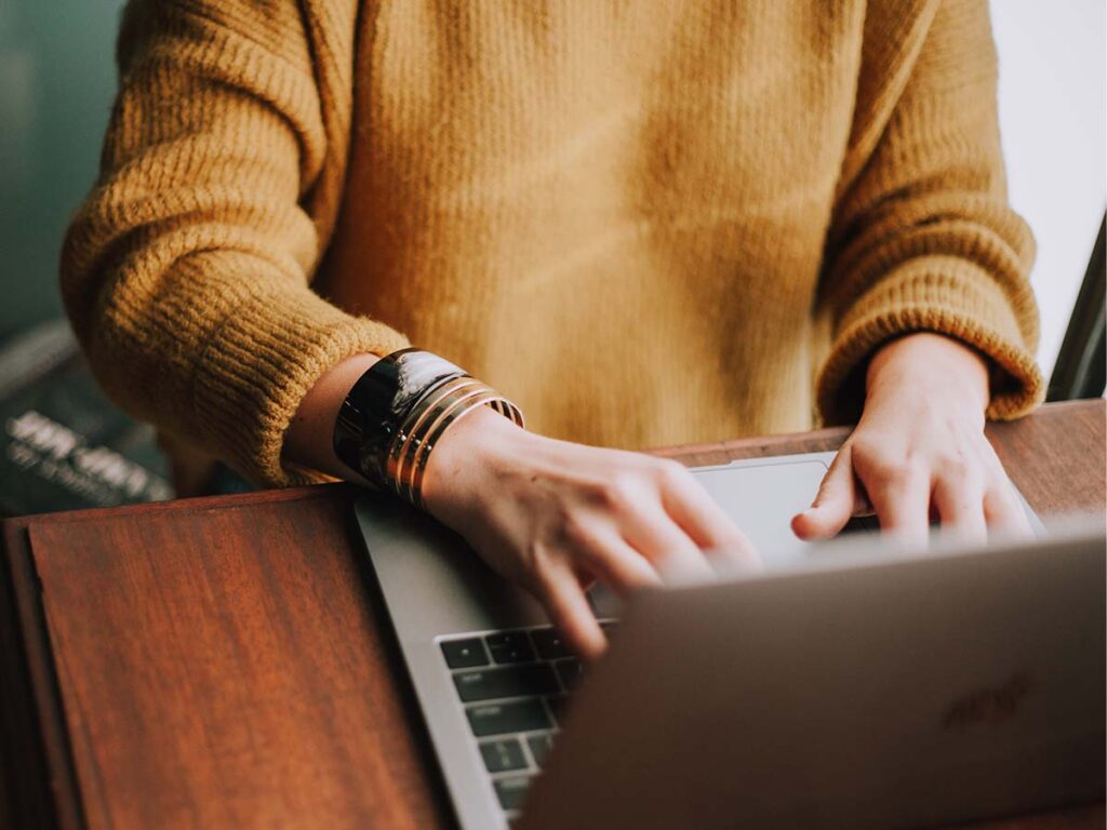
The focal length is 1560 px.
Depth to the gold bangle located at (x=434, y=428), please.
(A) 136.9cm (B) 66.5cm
B
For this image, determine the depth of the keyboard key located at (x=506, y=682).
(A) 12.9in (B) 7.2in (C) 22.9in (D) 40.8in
C
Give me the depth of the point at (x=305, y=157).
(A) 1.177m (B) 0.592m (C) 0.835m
C
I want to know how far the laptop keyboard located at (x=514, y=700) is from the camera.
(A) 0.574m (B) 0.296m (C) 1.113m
A
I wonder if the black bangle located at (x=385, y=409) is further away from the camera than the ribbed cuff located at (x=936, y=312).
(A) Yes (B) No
B
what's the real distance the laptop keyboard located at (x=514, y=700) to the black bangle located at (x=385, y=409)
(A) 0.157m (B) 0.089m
A
